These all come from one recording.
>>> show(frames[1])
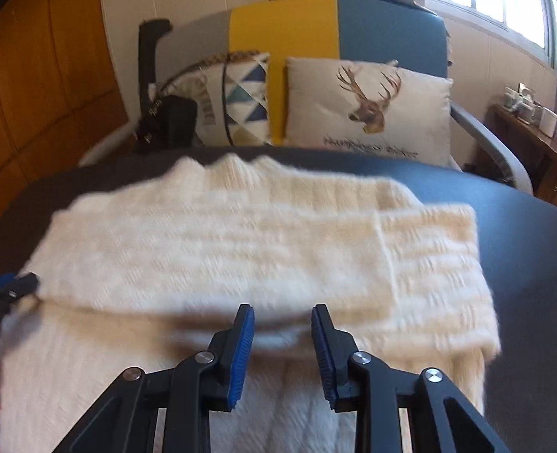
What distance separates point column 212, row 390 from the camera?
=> 6.2 centimeters.
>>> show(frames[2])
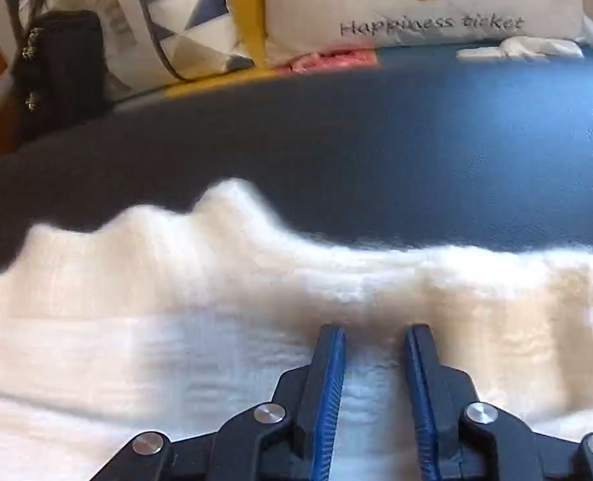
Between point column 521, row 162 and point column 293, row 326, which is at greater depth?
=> Point column 521, row 162.
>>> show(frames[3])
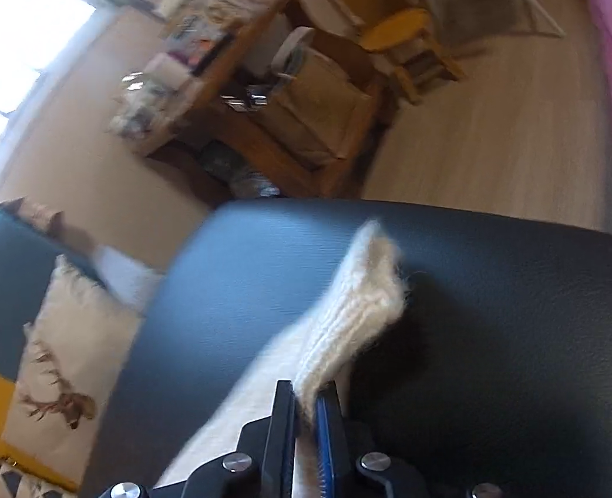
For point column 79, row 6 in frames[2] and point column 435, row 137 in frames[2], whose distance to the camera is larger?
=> Point column 79, row 6 in frames[2].
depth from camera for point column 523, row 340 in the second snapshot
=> 9.9 centimeters.
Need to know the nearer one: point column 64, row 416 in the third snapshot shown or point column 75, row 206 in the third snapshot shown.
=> Point column 64, row 416 in the third snapshot shown.
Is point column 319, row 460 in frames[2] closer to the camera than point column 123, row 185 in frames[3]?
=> Yes.
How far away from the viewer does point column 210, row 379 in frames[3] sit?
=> 23.3 centimeters.
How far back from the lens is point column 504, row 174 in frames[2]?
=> 15.3 centimeters.
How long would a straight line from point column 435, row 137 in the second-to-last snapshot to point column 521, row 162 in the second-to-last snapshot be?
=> 4.2 centimeters.
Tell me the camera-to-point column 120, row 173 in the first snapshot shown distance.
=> 37.6 centimeters.
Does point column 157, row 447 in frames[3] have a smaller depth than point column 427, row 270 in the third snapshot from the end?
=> No.
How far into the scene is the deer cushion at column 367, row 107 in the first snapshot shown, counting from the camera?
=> 57.8 centimeters.
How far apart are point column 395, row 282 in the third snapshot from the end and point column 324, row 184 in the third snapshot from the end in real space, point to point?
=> 12.3 centimeters.
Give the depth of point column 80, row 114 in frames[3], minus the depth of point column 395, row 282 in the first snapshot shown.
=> 81.5 centimeters.
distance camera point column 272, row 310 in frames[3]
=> 21.8 centimeters.
